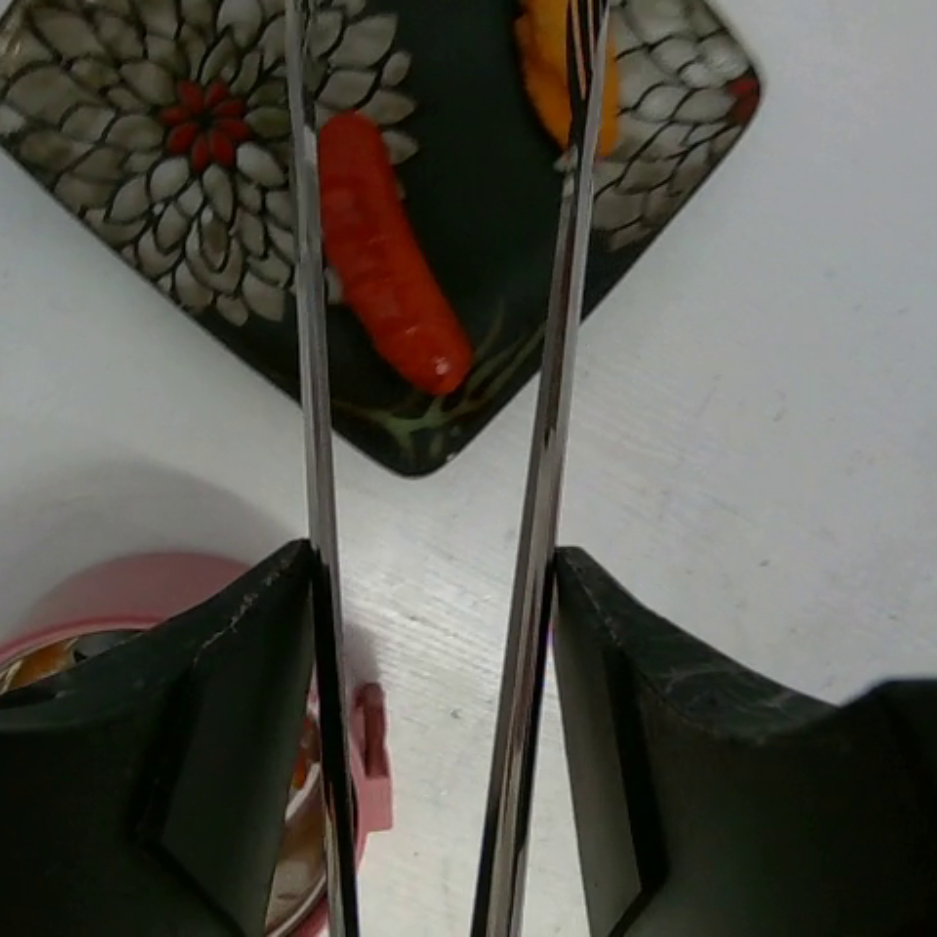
Side offset from my fingertips to the patterned plate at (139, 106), in cm? A rough figure will do. Answer in JSON. Positive means right.
Answer: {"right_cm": -10}
What forward advance puts the fingertips level with the patterned plate, in cm? A rough figure will do. Answer in JSON.
Answer: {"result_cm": 17}
